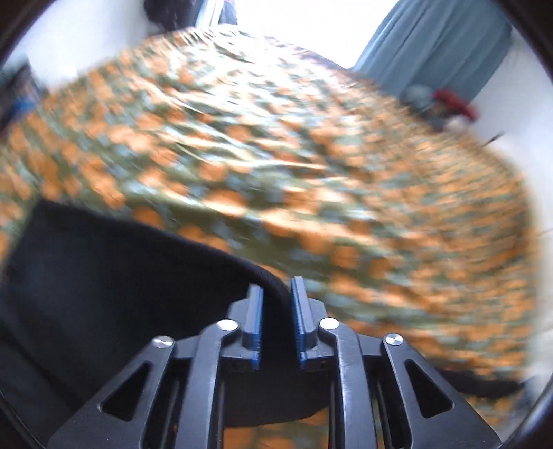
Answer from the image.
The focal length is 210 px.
I'm trying to tell which is farther from the camera, point (401, 331) or point (386, 144).
(A) point (401, 331)
(B) point (386, 144)
=> B
I'm trying to tell which is farther from the camera, point (378, 180) or point (110, 245).
(A) point (110, 245)
(B) point (378, 180)
=> B
I'm trying to tell which is farther from the camera, point (251, 310) or point (433, 247).
(A) point (433, 247)
(B) point (251, 310)
=> A
I want to know how far point (373, 311) is from the camera.
(A) 131 mm
(B) 62 mm
(C) 274 mm
(D) 575 mm
=> C
Please compute the straight-line distance between point (433, 247) and point (251, 310).
(A) 267 mm
(B) 515 mm
(C) 993 mm
(D) 138 mm
=> B
